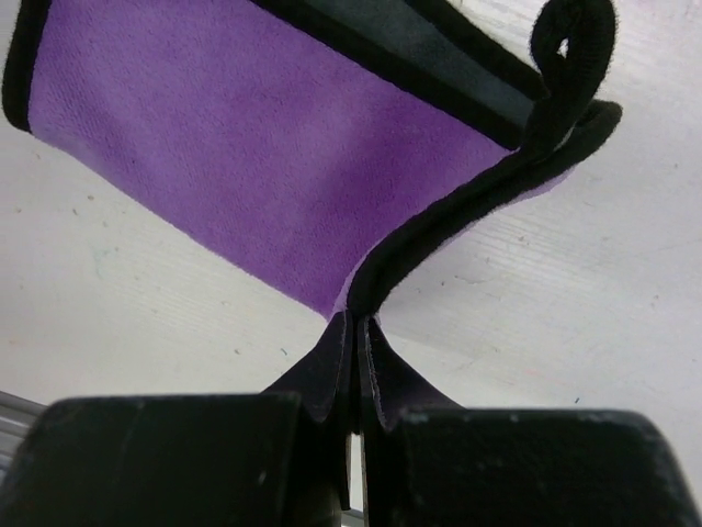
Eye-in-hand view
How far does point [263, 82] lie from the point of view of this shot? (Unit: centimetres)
Roughly 19.8 centimetres.
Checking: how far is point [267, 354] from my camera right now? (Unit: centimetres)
I'd estimate 27.4 centimetres.
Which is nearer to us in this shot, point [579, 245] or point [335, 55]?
Point [335, 55] is nearer the lens.
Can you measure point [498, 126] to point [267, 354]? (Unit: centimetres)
About 18.7 centimetres, straight-line.
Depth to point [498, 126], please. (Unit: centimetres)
About 19.0 centimetres from the camera.
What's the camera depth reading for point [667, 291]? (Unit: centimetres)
I'd say 22.1 centimetres.
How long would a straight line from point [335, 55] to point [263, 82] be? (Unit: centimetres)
Somewhere around 3.6 centimetres.
